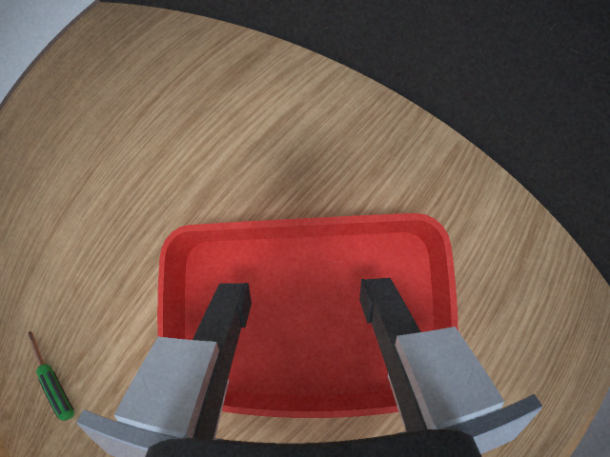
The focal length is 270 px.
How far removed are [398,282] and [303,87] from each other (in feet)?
0.549

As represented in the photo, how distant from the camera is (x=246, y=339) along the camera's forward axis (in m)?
0.152

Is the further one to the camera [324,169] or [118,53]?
[118,53]

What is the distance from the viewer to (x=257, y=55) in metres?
0.220

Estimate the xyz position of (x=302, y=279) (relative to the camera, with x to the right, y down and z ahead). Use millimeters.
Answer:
(-1, 30, 159)

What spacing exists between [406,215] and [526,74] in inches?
4.58

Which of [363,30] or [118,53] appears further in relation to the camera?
[118,53]

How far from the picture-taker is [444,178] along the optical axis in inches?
6.73

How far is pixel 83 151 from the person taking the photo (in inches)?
8.45

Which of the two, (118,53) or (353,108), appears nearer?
(353,108)

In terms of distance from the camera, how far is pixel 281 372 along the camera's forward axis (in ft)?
0.475

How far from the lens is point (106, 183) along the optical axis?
0.650 ft

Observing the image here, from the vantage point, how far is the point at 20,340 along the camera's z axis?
0.165m

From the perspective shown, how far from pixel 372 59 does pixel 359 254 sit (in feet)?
0.509

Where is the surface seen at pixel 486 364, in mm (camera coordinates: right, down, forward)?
(120, 90, 135)

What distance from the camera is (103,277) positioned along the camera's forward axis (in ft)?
0.572

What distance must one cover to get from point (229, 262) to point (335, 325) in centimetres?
7.6
